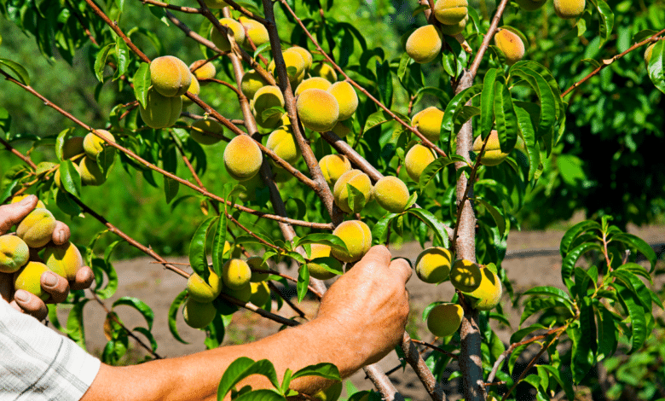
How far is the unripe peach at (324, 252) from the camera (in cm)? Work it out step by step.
Endpoints: (323, 244), (323, 280)
Real size ≈ 4.7 cm
Apparent size = 280 - 244 = 36 px
Focal length ≈ 2240 px
Distance from the camera = focal length * real size / apparent size = 2240 * 4.7 / 36 = 292.4 cm
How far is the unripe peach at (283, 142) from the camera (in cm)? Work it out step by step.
Endpoints: (271, 132), (301, 155)
Real size ≈ 5.0 cm
Apparent size = sqrt((301 - 271)^2 + (155 - 132)^2) = 38 px
Distance from the camera = focal length * real size / apparent size = 2240 * 5.0 / 38 = 294.7 cm
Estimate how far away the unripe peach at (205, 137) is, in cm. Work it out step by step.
Endpoints: (190, 132), (223, 132)
Real size ≈ 4.6 cm
Apparent size = 223 - 190 = 33 px
Distance from the camera = focal length * real size / apparent size = 2240 * 4.6 / 33 = 312.2 cm
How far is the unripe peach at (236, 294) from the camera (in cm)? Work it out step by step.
Endpoints: (222, 291), (251, 289)
Real size ≈ 3.9 cm
Apparent size = sqrt((251 - 222)^2 + (291 - 289)^2) = 29 px
Distance from the camera = focal length * real size / apparent size = 2240 * 3.9 / 29 = 301.2 cm
